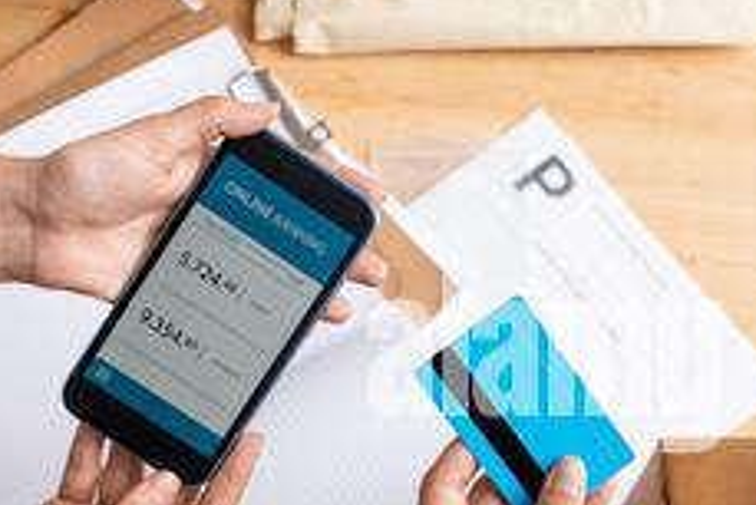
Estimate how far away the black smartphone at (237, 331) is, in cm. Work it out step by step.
Edge pixels: (317, 162), (126, 451)
Physical span across the view ≈ 17.0 cm
Span in pixels = √((317 − 126)² + (451 − 162)²) = 346 px
Focal length ≈ 1220 px
Distance from the camera = focal length × physical span / span in pixels = 1220 × 17.0 / 346 = 59.9 cm
